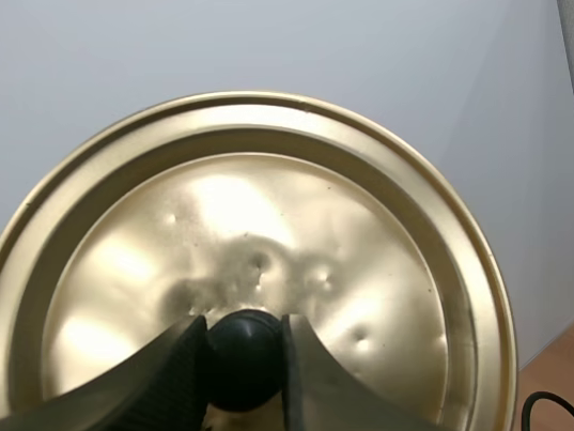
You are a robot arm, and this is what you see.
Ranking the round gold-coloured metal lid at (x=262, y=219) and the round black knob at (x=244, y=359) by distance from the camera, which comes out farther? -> The round gold-coloured metal lid
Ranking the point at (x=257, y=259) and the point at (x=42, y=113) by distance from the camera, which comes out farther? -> The point at (x=42, y=113)
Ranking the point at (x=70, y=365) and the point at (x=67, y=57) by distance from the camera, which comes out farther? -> The point at (x=67, y=57)
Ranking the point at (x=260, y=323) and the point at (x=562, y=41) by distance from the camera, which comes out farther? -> The point at (x=562, y=41)
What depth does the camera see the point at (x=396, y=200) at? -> Around 5.6 inches
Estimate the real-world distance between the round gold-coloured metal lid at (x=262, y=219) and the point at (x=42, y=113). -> Around 11.8 inches
